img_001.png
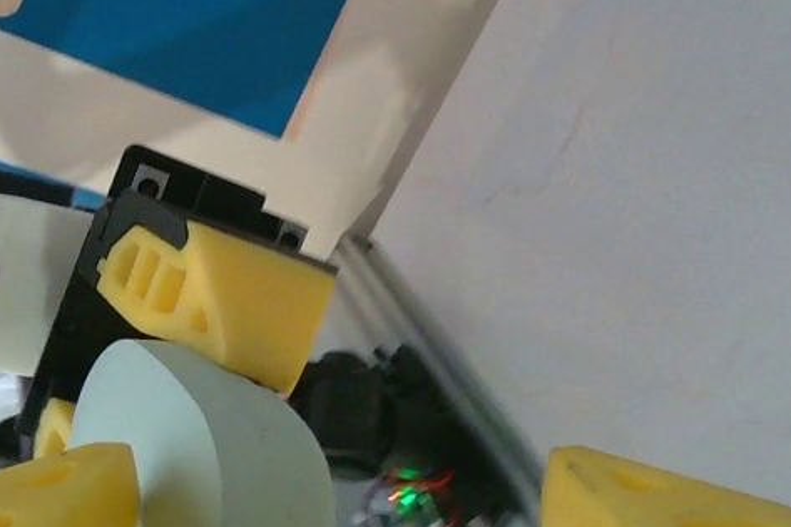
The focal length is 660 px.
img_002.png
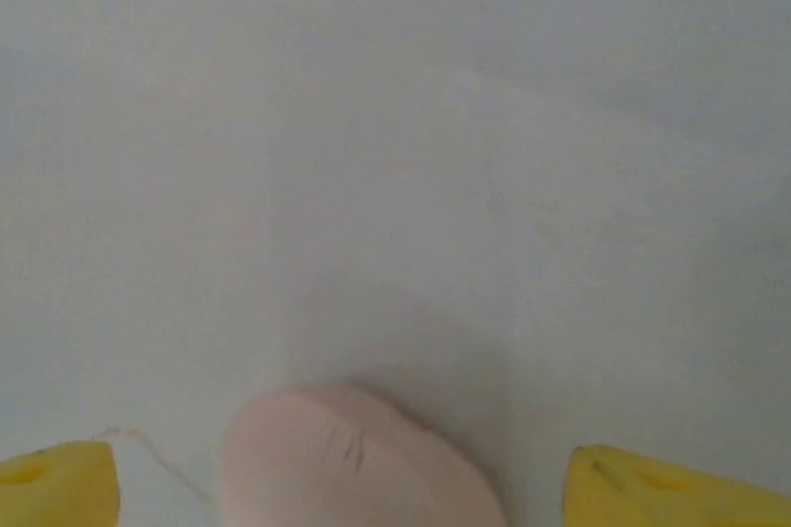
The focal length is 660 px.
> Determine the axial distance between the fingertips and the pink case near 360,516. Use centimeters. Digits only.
1.2
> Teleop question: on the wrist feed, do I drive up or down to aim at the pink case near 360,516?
down
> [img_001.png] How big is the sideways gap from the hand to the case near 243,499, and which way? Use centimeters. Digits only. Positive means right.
-1.3
